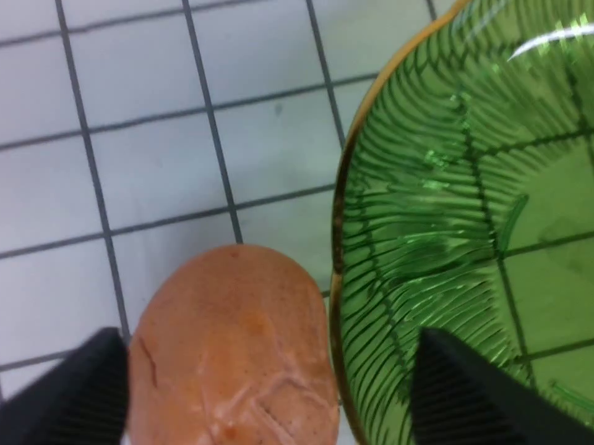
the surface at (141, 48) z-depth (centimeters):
21
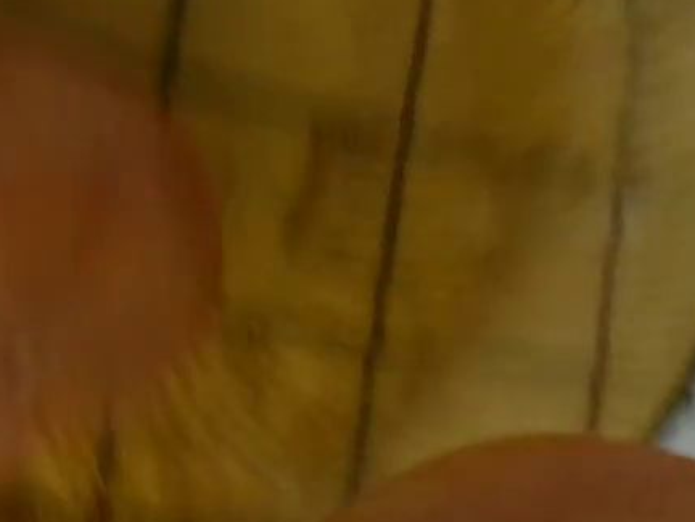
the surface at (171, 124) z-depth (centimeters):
29
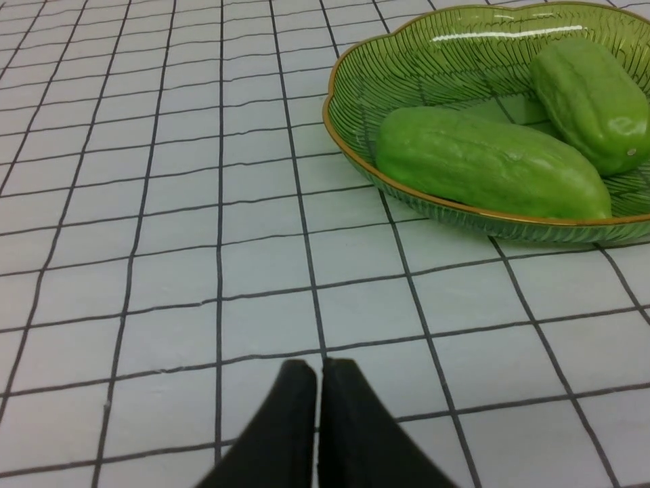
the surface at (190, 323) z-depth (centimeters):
29
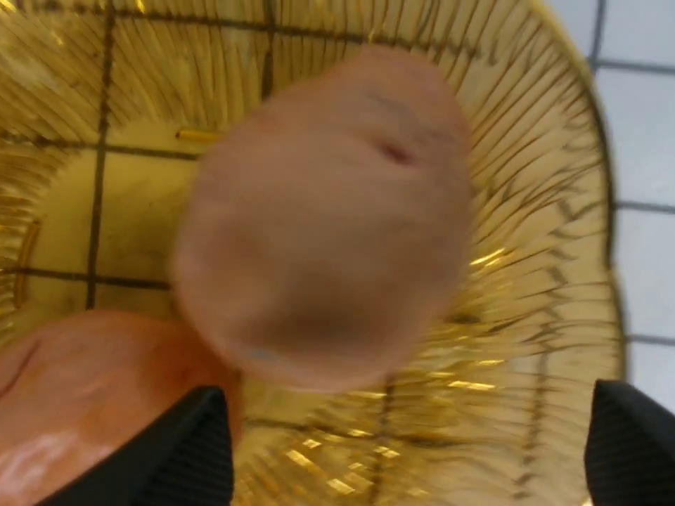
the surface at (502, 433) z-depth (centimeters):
19
